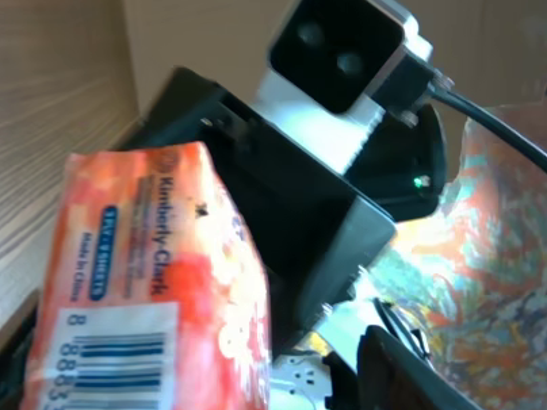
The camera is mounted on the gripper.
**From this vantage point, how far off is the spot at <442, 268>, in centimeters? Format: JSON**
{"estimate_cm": 307.9}

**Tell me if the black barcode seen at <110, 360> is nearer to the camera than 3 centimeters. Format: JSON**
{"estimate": false}

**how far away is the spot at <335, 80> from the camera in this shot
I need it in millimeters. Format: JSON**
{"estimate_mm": 170}

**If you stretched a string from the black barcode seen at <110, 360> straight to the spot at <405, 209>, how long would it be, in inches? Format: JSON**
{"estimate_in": 9.2}

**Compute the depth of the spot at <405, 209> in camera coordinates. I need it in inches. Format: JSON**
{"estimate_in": 10.6}

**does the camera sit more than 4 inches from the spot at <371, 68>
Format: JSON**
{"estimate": true}

